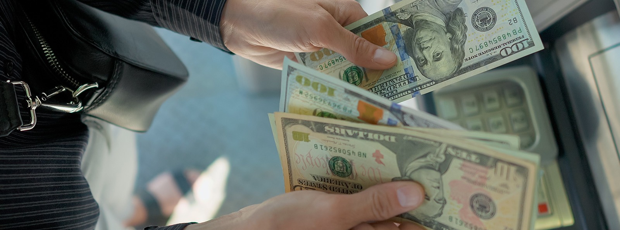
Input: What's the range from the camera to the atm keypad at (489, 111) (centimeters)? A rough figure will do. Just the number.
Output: 32
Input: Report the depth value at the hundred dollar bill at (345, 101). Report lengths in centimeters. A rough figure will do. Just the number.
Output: 26
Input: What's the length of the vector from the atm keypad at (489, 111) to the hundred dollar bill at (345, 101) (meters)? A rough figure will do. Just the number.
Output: 0.13
